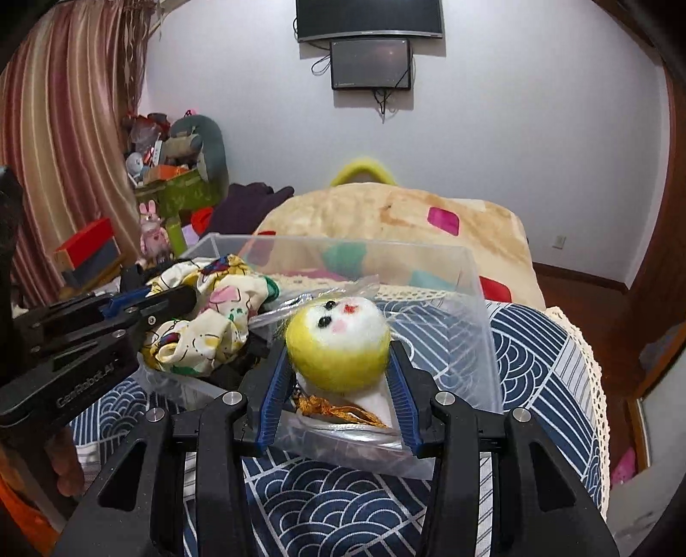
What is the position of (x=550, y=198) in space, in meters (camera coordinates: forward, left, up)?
(1.101, -1.244, 0.499)

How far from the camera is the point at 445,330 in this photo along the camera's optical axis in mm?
220

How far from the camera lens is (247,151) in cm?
146.4

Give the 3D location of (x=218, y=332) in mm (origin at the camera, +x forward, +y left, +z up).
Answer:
(115, 55, -23)

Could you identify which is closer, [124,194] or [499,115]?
[499,115]

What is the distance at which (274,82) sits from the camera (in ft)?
3.788

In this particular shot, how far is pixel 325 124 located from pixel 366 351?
58.06 inches

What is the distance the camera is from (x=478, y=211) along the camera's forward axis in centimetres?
64.0

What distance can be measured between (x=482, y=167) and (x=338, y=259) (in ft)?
4.458

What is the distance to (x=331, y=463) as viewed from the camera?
0.136 meters

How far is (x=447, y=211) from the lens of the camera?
0.639 meters

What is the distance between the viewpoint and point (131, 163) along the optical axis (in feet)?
4.201

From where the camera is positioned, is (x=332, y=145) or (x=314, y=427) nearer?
(x=314, y=427)

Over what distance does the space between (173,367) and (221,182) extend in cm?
178.0

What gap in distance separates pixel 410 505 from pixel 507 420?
0.320ft

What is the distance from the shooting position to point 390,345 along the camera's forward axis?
112 millimetres

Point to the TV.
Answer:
(368, 19)

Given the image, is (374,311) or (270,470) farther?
(270,470)
